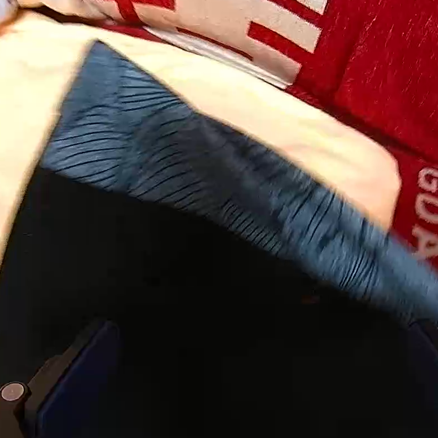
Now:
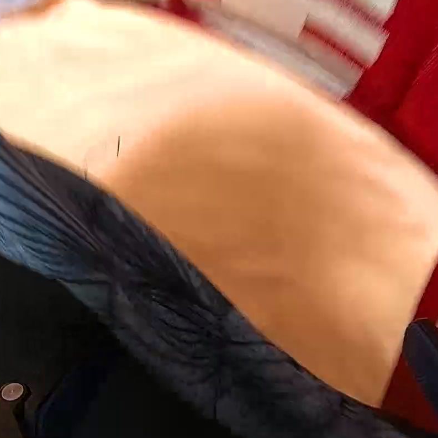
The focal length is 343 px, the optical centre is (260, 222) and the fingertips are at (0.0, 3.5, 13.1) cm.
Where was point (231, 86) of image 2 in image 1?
[189, 87]
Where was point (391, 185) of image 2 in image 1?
[341, 153]
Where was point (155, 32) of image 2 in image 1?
[112, 46]
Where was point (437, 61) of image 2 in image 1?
[366, 44]
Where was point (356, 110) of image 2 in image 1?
[299, 96]
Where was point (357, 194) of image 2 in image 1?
[314, 162]
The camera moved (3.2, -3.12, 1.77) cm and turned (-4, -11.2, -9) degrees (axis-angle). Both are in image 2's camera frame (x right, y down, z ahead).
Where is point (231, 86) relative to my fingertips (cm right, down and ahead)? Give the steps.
Same point in image 1: (189, 87)
Lens distortion: noticeable, but triangulation still works here
Corrected for the turn = (189, 87) rotated by (4, 11.2, 9) degrees = (280, 56)
Disparity in x = 280 - 231 = 49 px
Pixels from centre = 280 - 260 = 20 px
Depth = (focal length * move right - pixels from centre * move ahead) / disparity = (343 * 3.2 - 20 * 1.77) / 49 = (1097.6 - 35.4) / 49 = 1062.2 / 49 = 21.7 cm
Right of the camera ≈ -2.0 cm
Down from the camera ≈ -9.1 cm
From the fingertips = (right, down, depth) - fingertips = (-2.0, -9.1, 21.7) - (0.0, 3.5, 13.1) = (-2.0, -12.6, 8.6) cm
Between the fingers? no
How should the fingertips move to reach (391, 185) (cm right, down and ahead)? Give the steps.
Same point in image 1: (341, 153)
Lens distortion: small
Corrected for the turn = (341, 153) rotated by (4, 11.2, 9) degrees = (431, 142)
Disparity in y = 142 - 185 = -43 px
Pixels from centre = 142 - 222 = -80 px
Depth = (focal length * move down - pixels from centre * move ahead) / disparity = (343 * (-3.12) - (-80) * 1.77) / (-43) = (-1070.16 - (-141.6)) / (-43) = -928.56 / (-43) = 21.6 cm
Right of the camera ≈ 8.8 cm
Down from the camera ≈ -2.4 cm
From the fingertips = (right, down, depth) - fingertips = (8.8, -2.4, 21.6) - (0.0, 3.5, 13.1) = (8.8, -5.9, 8.5) cm
Between the fingers? no
